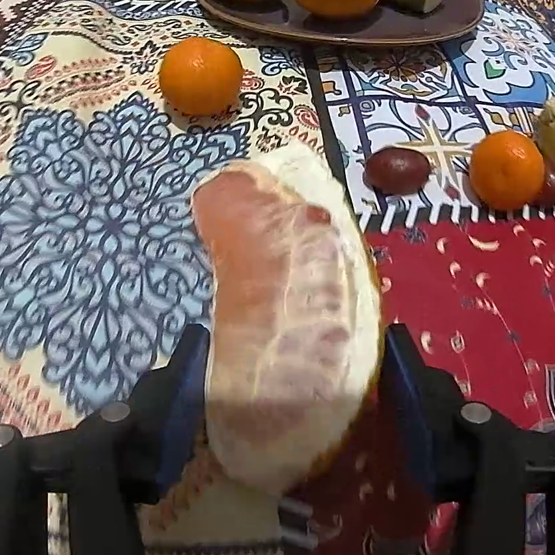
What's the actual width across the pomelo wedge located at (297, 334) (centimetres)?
4.7 cm

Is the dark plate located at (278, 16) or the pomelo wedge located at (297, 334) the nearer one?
The pomelo wedge

